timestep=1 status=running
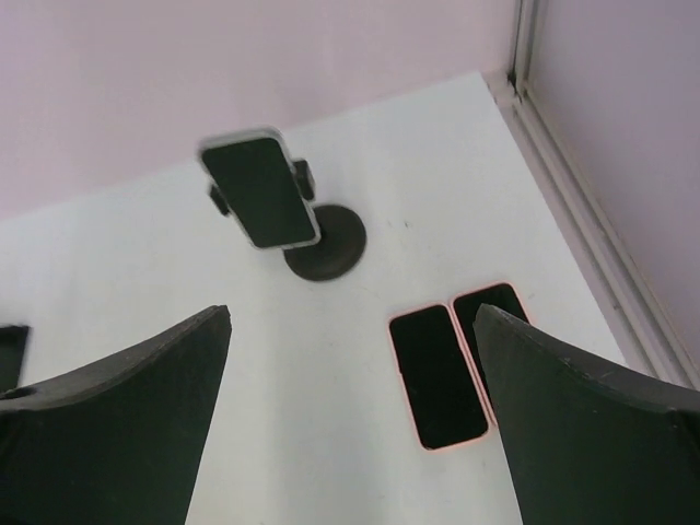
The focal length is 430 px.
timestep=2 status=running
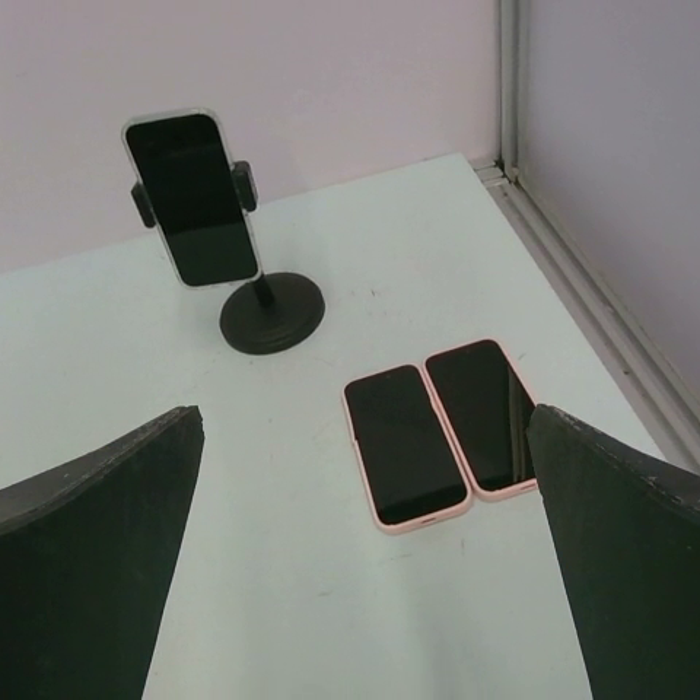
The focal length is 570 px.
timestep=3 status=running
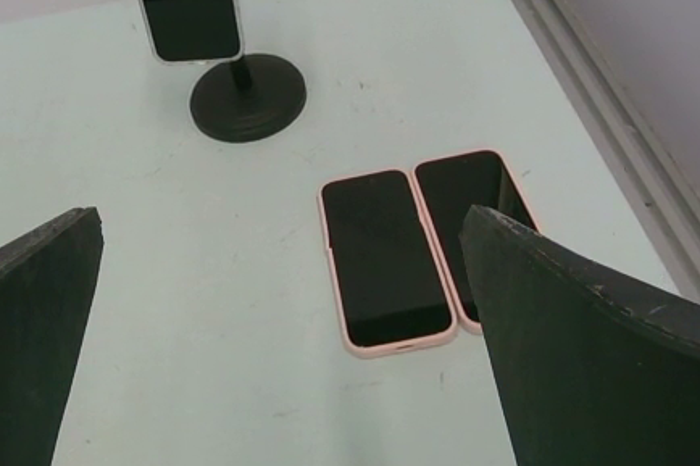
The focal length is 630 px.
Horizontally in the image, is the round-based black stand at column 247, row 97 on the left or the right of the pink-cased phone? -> left
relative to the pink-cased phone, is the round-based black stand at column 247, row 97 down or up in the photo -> up
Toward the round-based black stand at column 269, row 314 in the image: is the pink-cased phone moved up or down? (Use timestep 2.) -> up
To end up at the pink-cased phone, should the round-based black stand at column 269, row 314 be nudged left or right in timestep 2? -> right
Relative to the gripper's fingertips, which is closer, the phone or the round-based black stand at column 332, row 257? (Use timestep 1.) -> phone
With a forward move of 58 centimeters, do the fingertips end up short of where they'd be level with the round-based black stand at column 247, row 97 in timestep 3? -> No
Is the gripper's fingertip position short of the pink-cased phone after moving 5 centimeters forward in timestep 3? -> Yes
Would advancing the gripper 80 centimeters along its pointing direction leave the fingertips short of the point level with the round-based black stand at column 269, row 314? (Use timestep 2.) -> No
